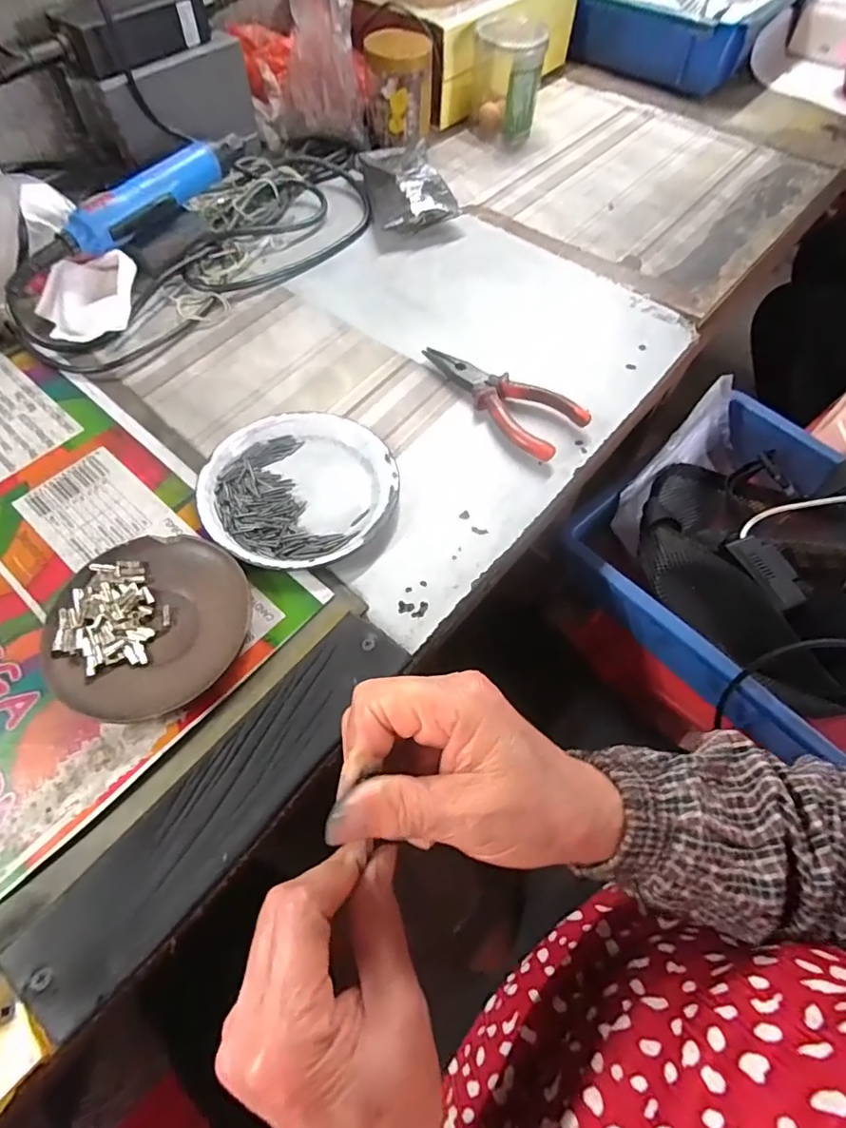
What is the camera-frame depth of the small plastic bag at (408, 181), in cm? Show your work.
Edge pixels: (397, 147), (420, 229)
Actual size across the line of sight ≈ 9.1 cm
Size in pixels = √((420 − 397)² + (229 − 147)²) = 85 px
Focal length ≈ 530 px
Depth = focal length × actual size / size in pixels = 530 × 9.1 / 85 = 56.7 cm
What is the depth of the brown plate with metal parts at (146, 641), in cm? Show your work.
Edge pixels: (44, 630), (249, 630)
Actual size across the line of sight ≈ 12.3 cm
Size in pixels = 249 − 44 = 205 px
Depth = focal length × actual size / size in pixels = 530 × 12.3 / 205 = 31.8 cm
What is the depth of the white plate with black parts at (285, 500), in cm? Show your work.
Edge pixels: (196, 491), (399, 491)
Actual size across the line of sight ≈ 14.4 cm
Size in pixels = 399 − 196 = 203 px
Depth = focal length × actual size / size in pixels = 530 × 14.4 / 203 = 37.6 cm
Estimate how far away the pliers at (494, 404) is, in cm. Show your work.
Edge pixels: (422, 350), (590, 421)
Actual size across the line of sight ≈ 14.7 cm
Size in pixels = √((590 − 422)² + (421 − 350)²) = 182 px
Depth = focal length × actual size / size in pixels = 530 × 14.7 / 182 = 42.8 cm
